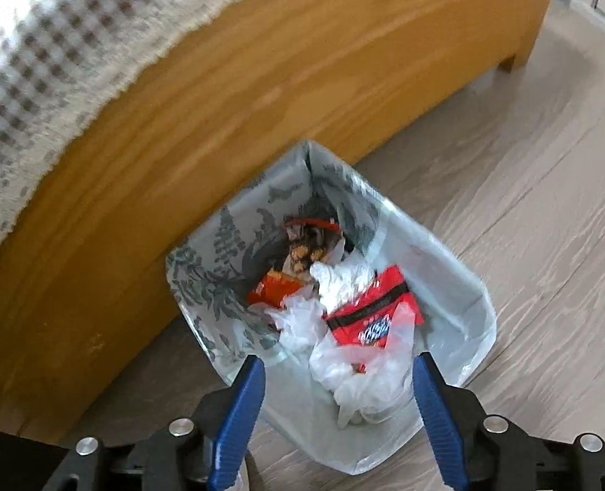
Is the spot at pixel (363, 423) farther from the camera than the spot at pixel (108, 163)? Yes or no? yes
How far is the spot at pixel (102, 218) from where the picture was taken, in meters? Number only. 0.237
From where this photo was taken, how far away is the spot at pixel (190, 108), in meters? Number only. 0.221
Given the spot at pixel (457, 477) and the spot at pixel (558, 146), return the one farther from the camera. spot at pixel (558, 146)
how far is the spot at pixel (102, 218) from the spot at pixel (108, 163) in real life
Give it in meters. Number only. 0.052
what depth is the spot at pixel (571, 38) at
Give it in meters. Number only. 0.516
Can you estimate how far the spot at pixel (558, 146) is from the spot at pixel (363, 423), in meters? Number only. 0.542
